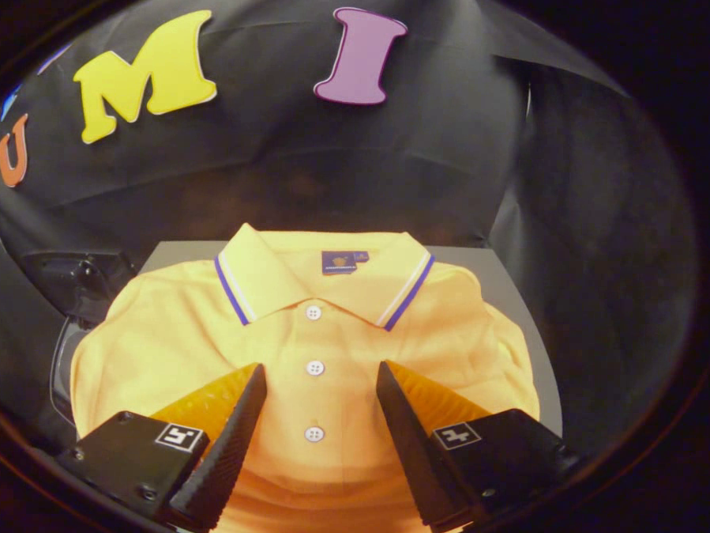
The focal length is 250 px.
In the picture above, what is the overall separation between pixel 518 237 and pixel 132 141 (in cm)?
90.2

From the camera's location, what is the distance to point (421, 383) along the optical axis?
0.341 feet

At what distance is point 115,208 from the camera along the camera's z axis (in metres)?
0.423

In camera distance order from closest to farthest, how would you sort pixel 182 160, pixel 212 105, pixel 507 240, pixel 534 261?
pixel 212 105 → pixel 182 160 → pixel 534 261 → pixel 507 240

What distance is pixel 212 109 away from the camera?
0.336 metres

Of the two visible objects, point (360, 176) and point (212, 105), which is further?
point (360, 176)

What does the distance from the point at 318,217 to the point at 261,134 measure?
0.279 m

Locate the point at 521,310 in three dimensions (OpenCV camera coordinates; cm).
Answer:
(15.9, 4.5, 19.8)

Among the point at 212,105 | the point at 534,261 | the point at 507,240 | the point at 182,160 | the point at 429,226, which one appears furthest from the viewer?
the point at 429,226

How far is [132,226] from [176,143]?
0.322 m

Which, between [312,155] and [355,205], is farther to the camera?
[355,205]

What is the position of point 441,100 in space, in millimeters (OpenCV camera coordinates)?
(188, -378, 381)

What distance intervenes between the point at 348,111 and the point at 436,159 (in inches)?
8.57

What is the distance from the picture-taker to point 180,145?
374 mm

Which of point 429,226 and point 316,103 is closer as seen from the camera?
point 316,103

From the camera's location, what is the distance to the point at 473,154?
456 mm

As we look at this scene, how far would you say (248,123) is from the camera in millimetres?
390

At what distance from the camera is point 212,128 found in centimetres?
37.2

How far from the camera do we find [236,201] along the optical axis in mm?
534

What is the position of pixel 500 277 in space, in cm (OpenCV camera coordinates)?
(14.7, 1.2, 22.5)

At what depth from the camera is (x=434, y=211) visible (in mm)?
589

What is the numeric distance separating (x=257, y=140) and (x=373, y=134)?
237 mm

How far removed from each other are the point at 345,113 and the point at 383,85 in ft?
0.351
